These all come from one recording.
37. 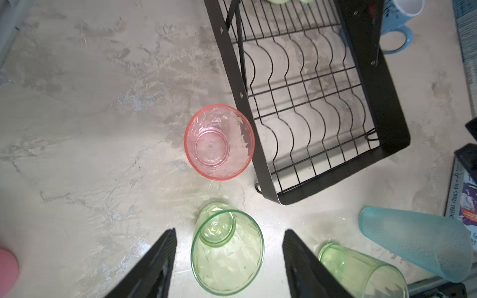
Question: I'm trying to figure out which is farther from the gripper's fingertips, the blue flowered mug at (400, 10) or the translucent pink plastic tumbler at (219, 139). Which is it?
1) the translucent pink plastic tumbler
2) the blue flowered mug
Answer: 2)

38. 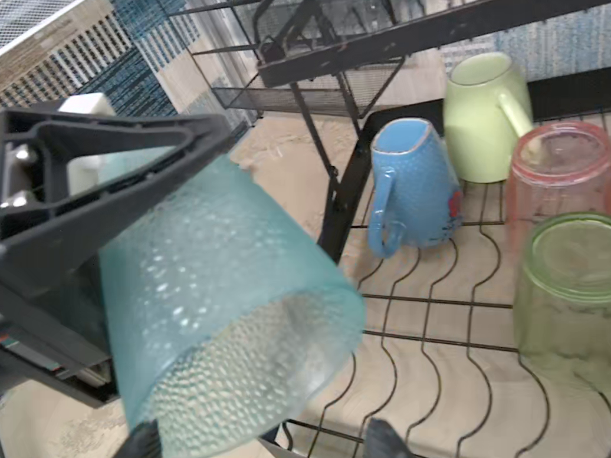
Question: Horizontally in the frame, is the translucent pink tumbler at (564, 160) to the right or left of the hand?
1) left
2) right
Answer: 2)

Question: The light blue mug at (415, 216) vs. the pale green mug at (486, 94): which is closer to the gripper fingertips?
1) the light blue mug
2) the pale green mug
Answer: 1)

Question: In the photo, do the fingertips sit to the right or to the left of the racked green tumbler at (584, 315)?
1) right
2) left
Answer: 2)

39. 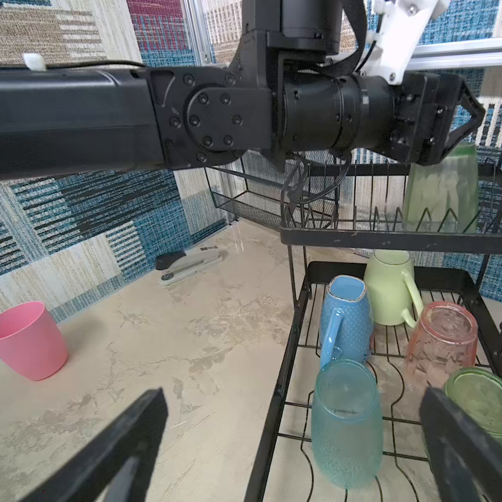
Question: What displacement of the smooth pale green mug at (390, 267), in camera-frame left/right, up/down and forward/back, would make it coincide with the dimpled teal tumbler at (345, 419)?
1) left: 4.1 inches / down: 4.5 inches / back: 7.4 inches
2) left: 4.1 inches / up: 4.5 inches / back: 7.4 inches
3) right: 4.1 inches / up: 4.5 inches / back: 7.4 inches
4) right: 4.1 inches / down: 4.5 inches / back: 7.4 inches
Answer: 1)

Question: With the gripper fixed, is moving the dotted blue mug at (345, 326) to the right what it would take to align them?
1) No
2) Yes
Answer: 1)

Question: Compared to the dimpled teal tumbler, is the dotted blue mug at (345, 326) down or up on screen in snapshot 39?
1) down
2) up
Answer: 2)

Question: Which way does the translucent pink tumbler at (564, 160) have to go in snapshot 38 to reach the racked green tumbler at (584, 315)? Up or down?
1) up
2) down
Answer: 2)

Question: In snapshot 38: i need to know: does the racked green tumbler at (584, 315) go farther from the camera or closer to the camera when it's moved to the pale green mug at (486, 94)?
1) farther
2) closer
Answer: 1)

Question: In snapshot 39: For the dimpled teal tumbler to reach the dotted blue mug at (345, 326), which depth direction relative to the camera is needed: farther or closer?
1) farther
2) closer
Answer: 1)

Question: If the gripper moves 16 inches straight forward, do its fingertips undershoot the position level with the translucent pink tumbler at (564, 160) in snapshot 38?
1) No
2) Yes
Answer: 1)

